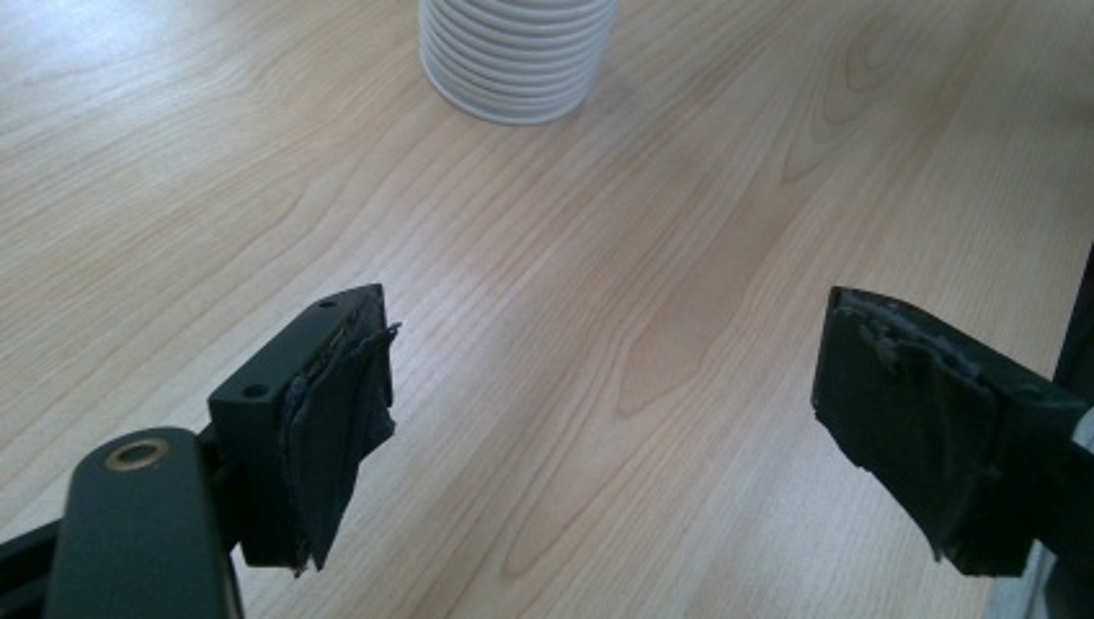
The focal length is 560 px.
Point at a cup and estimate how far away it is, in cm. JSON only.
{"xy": [512, 50], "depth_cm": 18.8}
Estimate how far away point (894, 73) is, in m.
0.276
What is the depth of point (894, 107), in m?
0.266
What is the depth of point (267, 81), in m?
0.207
